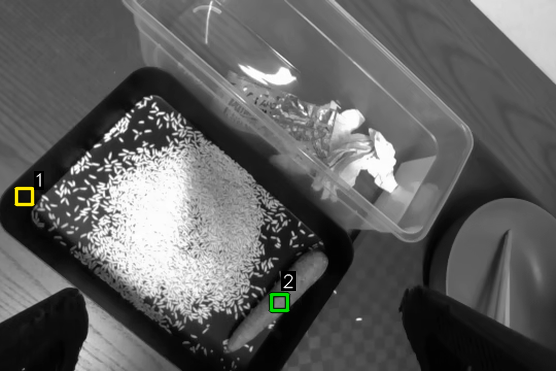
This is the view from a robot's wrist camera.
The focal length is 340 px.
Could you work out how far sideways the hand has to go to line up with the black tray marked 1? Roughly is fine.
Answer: left 18 cm
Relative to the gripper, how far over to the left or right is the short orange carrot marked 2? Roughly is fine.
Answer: right 4 cm
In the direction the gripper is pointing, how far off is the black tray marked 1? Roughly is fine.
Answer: 18 cm
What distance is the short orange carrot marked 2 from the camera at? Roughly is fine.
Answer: 31 cm
